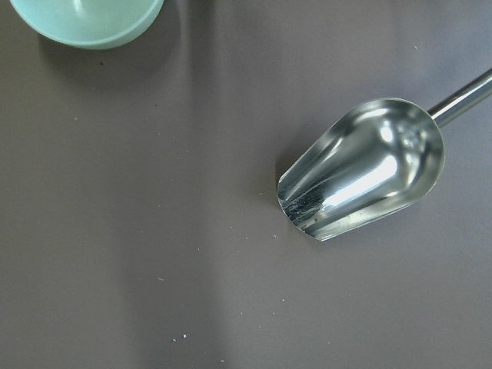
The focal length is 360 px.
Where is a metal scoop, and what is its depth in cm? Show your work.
Pixel: (361, 169)
Endpoints: (371, 101), (413, 203)
Apparent size = sqrt((413 - 371)^2 + (203 - 101)^2) = 110 px
Actual size: about 9.8 cm
Distance from the camera = focal length * actual size / apparent size = 360 * 9.8 / 110 = 32.1 cm
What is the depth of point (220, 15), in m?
0.339
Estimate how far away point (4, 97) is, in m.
0.341
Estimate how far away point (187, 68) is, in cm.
34.1
